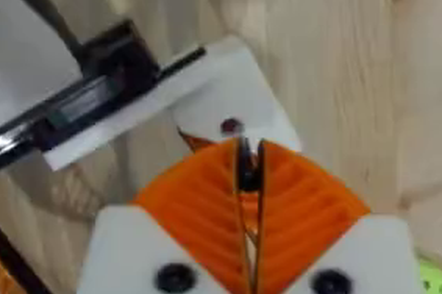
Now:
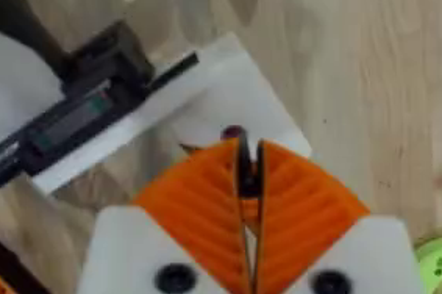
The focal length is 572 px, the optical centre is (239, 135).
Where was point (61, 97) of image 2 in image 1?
[79, 77]
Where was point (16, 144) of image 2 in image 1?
[31, 121]
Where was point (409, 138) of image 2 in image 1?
[376, 160]
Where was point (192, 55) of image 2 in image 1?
[200, 49]
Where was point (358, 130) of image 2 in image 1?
[329, 150]
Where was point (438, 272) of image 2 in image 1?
hidden
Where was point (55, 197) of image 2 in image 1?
[30, 202]
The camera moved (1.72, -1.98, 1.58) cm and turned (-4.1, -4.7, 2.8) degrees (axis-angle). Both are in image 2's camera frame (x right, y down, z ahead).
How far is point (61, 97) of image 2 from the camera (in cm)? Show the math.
Match in image 1: (79, 77)
Lens distortion: small
Without the rotation = (79, 77) rotated by (4.1, 4.7, -2.8) degrees = (124, 44)
Shift in x = 124 - 61 = 63 px
Pixels from centre = 124 - 239 = -115 px
Depth = (focal length × move right - pixels from centre × move ahead) / shift = (572 × 1.72 - (-115) × 1.58) / 63 = (983.84 - (-181.7)) / 63 = 1165.54 / 63 = 18.5 cm
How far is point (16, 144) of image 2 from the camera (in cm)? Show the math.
Match in image 1: (31, 121)
Lens distortion: small
Without the rotation = (31, 121) rotated by (4.1, 4.7, -2.8) degrees = (81, 90)
Shift in x = 81 - 16 = 65 px
Pixels from centre = 81 - 239 = -158 px
Depth = (focal length × move right - pixels from centre × move ahead) / shift = (572 × 1.72 - (-158) × 1.58) / 65 = (983.84 - (-249.64)) / 65 = 1233.48 / 65 = 19.0 cm
